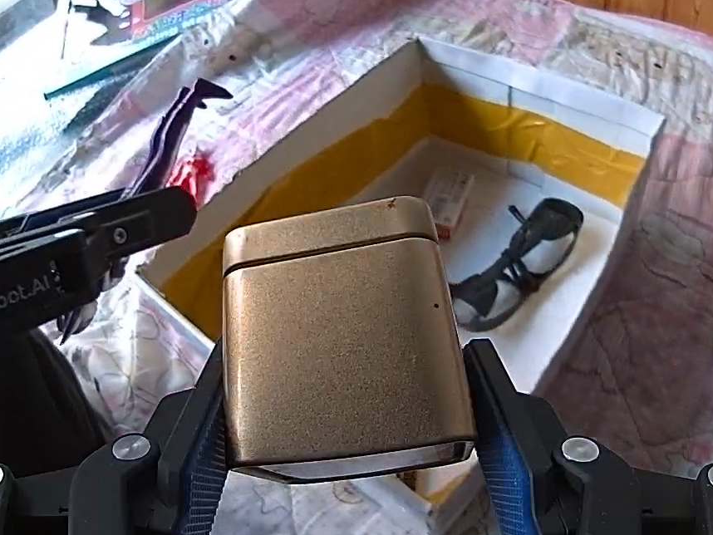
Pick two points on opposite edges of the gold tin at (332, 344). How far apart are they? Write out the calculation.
True span ≈ 4.6 cm
Endpoints: (225, 362), (454, 324)
Span in the image = √((454 − 225)² + (362 − 324)²) = 232 px
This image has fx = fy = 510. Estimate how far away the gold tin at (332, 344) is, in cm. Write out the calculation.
Distance from the camera = focal length × true span ÷ span in the image = 510 × 4.6 ÷ 232 = 10.1 cm
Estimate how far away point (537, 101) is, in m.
0.39
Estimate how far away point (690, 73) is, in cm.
53.1
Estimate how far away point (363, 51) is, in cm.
66.4
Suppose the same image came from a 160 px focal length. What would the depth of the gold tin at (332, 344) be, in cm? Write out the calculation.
Distance from the camera = focal length × true span ÷ span in the image = 160 × 4.6 ÷ 232 = 3.2 cm
